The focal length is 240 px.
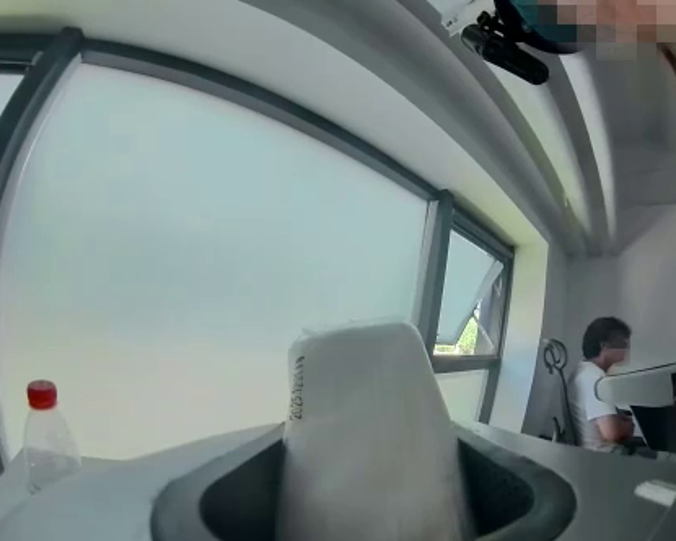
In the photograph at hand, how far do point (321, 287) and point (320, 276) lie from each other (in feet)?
0.14

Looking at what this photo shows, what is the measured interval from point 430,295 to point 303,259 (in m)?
0.62

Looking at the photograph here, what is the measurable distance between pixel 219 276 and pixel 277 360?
34.2 centimetres

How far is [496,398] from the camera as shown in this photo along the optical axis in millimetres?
1370

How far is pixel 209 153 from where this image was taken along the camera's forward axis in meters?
0.73

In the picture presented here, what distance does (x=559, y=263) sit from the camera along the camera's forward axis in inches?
63.29

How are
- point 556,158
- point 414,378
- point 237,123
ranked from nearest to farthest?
point 414,378 → point 237,123 → point 556,158

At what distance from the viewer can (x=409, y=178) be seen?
1087 millimetres

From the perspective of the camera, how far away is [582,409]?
69.2cm

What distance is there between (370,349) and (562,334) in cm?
269.7

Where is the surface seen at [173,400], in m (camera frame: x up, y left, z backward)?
(-0.376, 0.517, -0.629)

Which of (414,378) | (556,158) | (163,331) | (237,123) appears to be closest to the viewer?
(414,378)

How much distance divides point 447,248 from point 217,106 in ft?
3.72

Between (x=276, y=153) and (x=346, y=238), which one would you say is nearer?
(x=276, y=153)

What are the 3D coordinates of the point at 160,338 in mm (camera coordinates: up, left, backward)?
(-181, 525, -635)

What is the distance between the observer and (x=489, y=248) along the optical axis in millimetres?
1468

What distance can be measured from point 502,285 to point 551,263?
1.386 feet

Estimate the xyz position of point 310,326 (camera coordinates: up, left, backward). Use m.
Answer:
(-0.203, 0.103, -0.880)

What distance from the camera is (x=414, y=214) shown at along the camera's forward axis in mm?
1193

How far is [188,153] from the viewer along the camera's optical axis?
699 millimetres

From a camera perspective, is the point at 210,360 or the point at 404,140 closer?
the point at 210,360

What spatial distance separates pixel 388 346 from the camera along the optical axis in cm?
9.7
